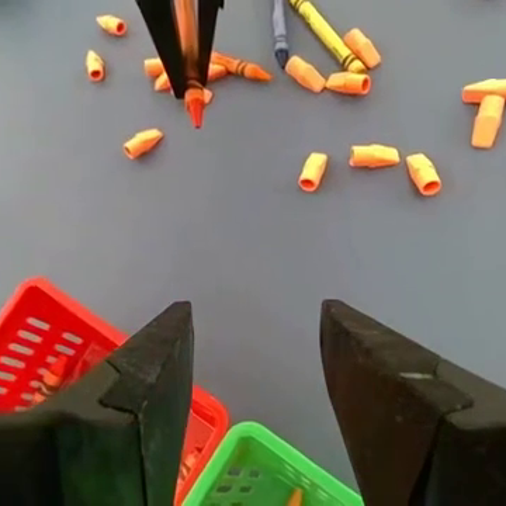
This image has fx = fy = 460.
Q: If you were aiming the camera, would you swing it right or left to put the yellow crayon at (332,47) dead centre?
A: Right.
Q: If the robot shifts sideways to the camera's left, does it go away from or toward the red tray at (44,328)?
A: Toward.
